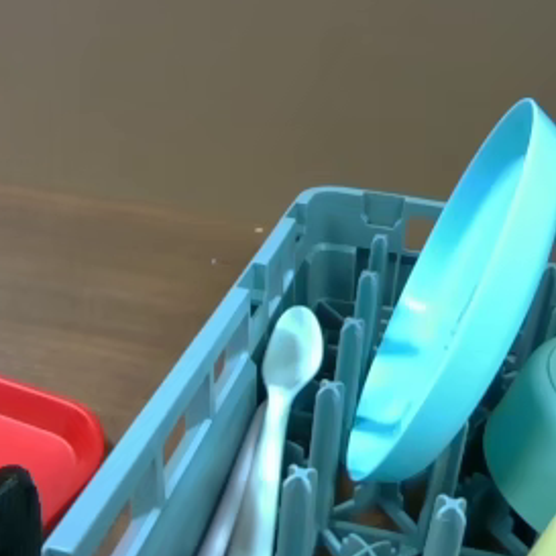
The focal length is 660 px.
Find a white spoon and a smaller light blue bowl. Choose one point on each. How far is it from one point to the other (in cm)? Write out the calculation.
White spoon: at (294, 351), depth ≈ 35.9 cm
Smaller light blue bowl: at (475, 335), depth ≈ 22.3 cm
Difference across the image ≈ 7.7 cm
Depth difference = 35.9 − 22.3 = 13.6 cm
Total distance = √(difference across the image² + depth difference²) = √(7.7² + 13.6²) = 15.6 cm
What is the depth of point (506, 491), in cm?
28.4
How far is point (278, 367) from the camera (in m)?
0.354
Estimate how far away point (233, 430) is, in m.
0.319
